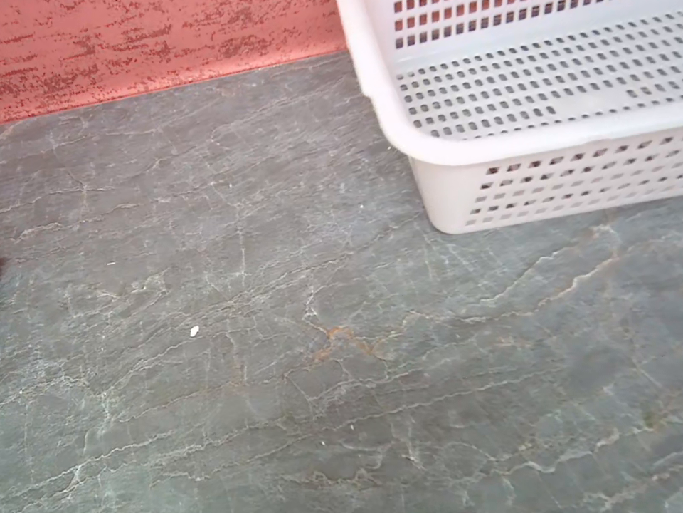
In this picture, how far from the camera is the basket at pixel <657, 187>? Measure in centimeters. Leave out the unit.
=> 32
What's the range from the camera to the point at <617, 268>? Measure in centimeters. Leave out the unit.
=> 32
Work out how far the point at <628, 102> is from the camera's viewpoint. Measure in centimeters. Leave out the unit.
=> 40
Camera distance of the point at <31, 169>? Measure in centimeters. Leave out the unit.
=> 42
